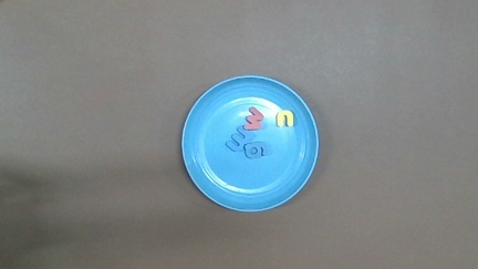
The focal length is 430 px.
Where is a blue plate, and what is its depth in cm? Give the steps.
Location: (250, 133)
Endpoints: (182, 143), (318, 143)
Size in the image = 318 − 182 = 136 px
Actual size ≈ 19.8 cm
Depth = focal length × actual size ÷ size in the image = 430 × 19.8 ÷ 136 = 62.6 cm
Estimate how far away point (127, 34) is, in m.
0.63
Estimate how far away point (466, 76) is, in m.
0.64
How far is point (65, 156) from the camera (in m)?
0.64
